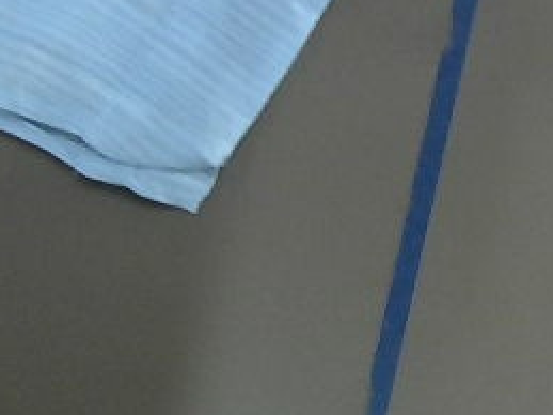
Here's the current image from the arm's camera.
Query: Please compute the straight-line distance between the point at column 139, row 133 and the point at column 13, row 356. In inches, please. Number only.
Result: 3.8
Query: Tell me how far into the scene the point at column 453, row 191 sits, measured from the camera. In inches, please. Number only.
Result: 15.6
Query: Tell me how far into the scene the point at column 534, row 206 sits, measured from the camera. In inches, please. Number only.
Result: 15.5
Query: Need depth of the point at column 65, row 270 from the camera. In inches, please. Number only.
Result: 15.7
Query: Give me the depth of the point at column 84, row 54. In inches, please. Number only.
Result: 15.6
Query: What's the straight distance from the point at column 541, row 407 over to the point at column 534, row 206? In inches, please. Number only.
Result: 3.1
Query: Range to the point at column 139, row 133? In inches, please. Number only.
Result: 15.5
